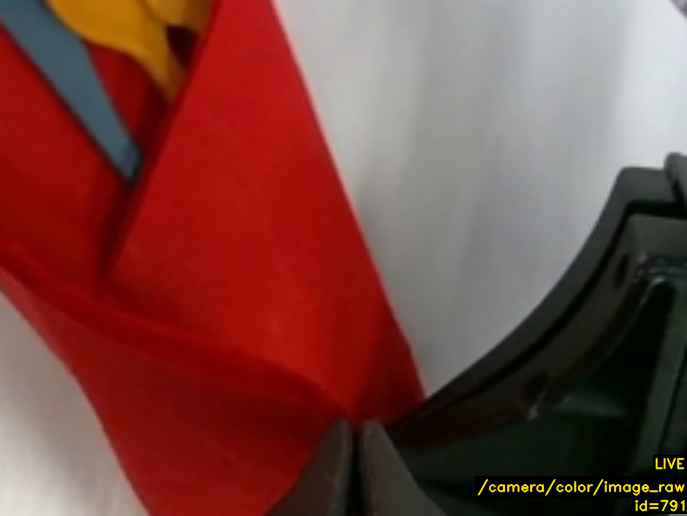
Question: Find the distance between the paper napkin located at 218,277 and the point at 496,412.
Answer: 7cm

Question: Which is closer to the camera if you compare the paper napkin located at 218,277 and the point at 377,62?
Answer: The paper napkin located at 218,277

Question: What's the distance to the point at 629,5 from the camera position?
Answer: 28cm

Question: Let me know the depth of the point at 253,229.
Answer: 21cm

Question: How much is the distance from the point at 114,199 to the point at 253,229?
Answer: 3cm

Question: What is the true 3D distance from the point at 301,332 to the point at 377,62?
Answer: 8cm

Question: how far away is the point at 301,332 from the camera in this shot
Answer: 21cm

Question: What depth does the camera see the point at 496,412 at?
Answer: 19cm

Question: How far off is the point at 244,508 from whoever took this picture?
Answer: 18cm

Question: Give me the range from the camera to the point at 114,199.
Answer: 19cm

